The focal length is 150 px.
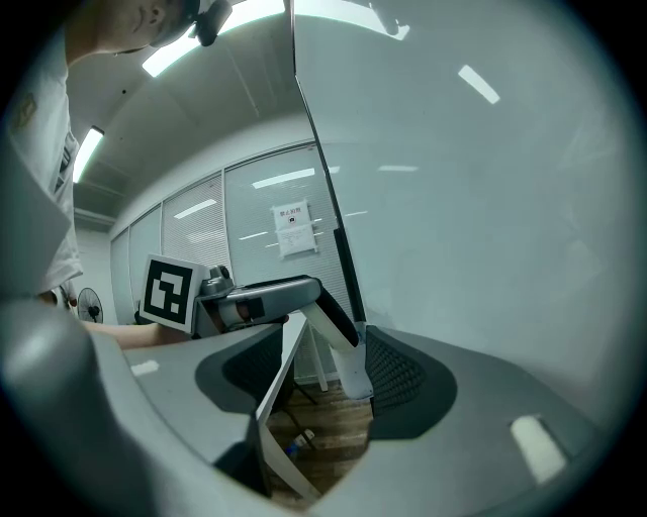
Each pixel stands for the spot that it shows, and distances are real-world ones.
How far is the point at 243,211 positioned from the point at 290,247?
23.61 inches

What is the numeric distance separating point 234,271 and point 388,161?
1.493m

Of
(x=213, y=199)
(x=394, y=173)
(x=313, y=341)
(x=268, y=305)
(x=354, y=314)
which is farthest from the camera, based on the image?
(x=213, y=199)

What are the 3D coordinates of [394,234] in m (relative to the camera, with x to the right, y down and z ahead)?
(0.058, -0.017, 0.117)

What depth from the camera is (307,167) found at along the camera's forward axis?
1.347m

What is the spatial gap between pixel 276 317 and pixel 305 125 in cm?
194.9

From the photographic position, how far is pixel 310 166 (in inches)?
53.03

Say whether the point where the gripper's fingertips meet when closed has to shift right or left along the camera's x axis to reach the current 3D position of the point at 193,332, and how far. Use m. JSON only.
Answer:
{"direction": "left", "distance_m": 0.113}

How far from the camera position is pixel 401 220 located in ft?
0.338

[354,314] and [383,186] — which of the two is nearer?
[383,186]

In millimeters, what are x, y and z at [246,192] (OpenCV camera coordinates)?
(-761, -622, 1338)

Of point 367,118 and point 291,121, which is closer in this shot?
point 367,118

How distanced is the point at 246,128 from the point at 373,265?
87.00 inches

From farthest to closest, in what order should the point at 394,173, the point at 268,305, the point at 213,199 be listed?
1. the point at 213,199
2. the point at 268,305
3. the point at 394,173

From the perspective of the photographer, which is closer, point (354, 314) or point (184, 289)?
point (184, 289)

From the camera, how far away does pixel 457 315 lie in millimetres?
66

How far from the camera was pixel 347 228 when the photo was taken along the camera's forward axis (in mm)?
247

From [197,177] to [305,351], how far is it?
223.8 centimetres

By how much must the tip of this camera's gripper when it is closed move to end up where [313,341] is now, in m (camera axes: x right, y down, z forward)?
(-0.076, 0.658, 1.053)

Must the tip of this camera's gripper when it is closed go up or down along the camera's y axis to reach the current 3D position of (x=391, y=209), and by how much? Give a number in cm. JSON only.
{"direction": "up", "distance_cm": 9.0}

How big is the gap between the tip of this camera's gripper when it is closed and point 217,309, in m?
0.094

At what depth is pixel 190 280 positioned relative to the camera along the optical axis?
11.1 centimetres

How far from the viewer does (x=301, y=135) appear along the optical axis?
1.368 m

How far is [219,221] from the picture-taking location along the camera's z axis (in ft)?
4.366

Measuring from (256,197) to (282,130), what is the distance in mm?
852

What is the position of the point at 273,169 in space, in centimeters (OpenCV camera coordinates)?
(-49.9, -85.8, 135.2)

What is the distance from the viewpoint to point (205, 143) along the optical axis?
1418 millimetres
